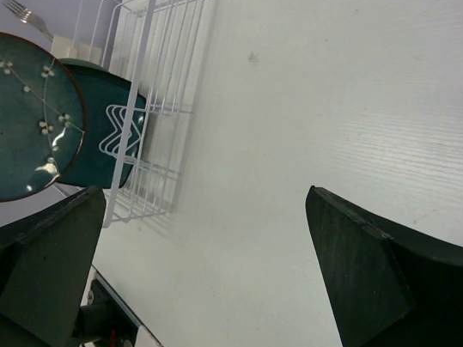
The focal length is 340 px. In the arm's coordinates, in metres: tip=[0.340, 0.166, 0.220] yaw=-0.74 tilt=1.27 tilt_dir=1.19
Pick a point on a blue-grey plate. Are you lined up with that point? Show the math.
Blue-grey plate: pixel (10, 133)
Spot straight below the gripper: (397, 210)
Error right in the image: about -0.367 m
Error up in the image: about 0.107 m
Image right, in the arm's axes = (cos(yaw), sin(yaw)) = (cos(-0.74), sin(-0.74)) = (0.738, -0.674)
Image up, in the arm's axes = (-sin(yaw), cos(yaw)) = (0.674, 0.738)
Move = error right * image right + error up * image up = -0.367 * (0.738, -0.674) + 0.107 * (0.674, 0.738) = (-0.199, 0.326) m
Target = tip + move = (0.340, 0.166) + (-0.199, 0.326) = (0.141, 0.492) m
Length of the move = sqrt((-0.199)^2 + 0.326^2) = 0.382 m
Lined up (within 0.02 m)? 0.382 >= 0.02, so no
